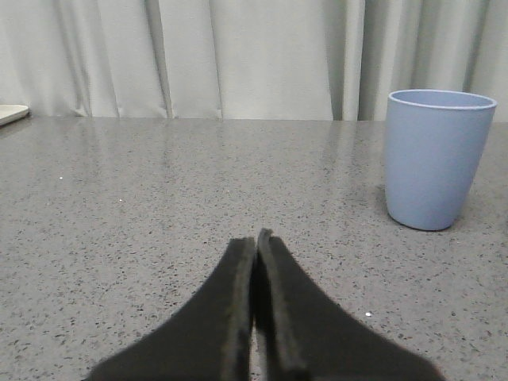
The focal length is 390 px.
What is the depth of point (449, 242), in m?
0.307
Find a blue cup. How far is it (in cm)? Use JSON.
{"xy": [436, 132], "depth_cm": 28.0}
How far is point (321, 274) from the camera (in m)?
0.267
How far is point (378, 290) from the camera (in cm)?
25.1
